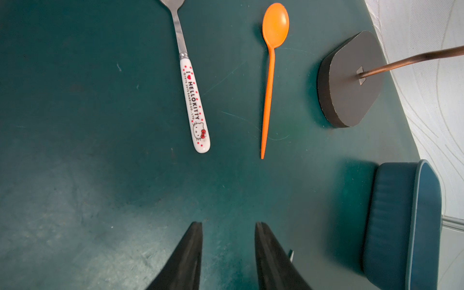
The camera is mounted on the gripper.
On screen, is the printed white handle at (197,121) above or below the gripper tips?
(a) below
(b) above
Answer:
b
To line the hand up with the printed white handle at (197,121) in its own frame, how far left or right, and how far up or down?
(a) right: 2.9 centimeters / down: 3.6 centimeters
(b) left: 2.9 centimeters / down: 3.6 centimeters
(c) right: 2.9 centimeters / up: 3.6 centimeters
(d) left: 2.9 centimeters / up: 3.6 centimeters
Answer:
d
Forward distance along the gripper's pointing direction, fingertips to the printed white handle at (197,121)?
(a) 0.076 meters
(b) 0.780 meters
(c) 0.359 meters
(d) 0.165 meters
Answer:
a
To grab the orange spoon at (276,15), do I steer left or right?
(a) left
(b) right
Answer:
b
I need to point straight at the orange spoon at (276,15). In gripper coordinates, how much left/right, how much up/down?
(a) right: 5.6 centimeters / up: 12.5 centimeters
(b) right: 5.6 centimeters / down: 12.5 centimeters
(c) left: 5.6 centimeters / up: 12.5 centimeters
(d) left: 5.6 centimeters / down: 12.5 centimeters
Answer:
a
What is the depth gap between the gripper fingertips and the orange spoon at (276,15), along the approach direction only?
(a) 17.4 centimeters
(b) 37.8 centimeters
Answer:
a
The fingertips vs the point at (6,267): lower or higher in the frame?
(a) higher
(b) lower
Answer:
a
